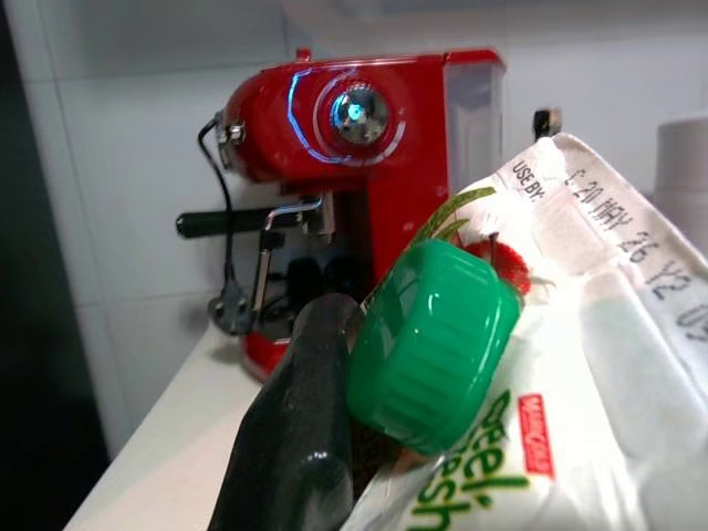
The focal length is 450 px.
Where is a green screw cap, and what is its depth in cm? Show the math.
Position in the image: (431, 342)
Endpoints: (386, 433), (475, 256)
Apparent size = sqrt((475 - 386)^2 + (433 - 256)^2) = 198 px
Real size: about 2.8 cm
Depth = focal length * real size / apparent size = 450 * 2.8 / 198 = 6.4 cm
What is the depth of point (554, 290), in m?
0.066
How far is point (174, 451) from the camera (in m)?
0.321
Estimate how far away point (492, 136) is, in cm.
40.7
